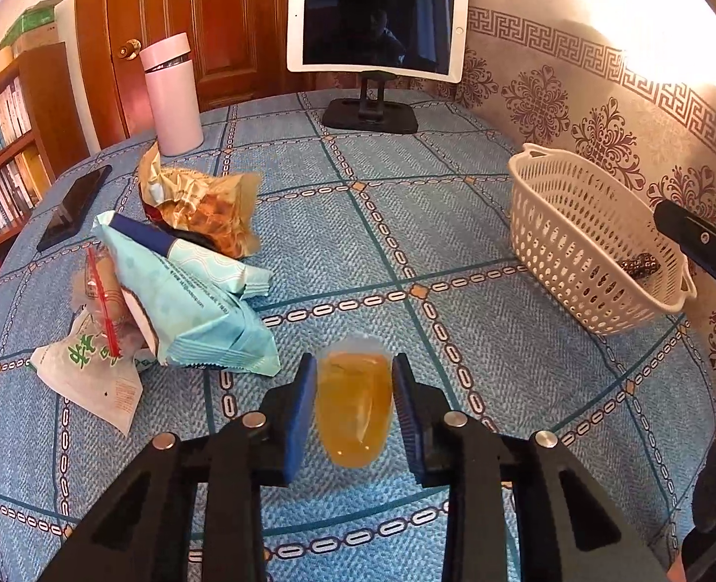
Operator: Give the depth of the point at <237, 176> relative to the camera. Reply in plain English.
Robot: Somewhere near 14.1 centimeters.
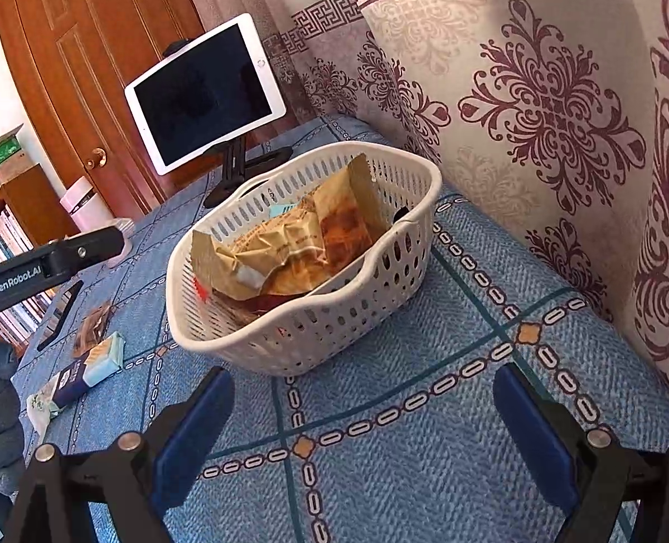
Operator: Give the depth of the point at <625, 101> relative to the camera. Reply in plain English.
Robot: Somewhere near 9.8 centimeters.
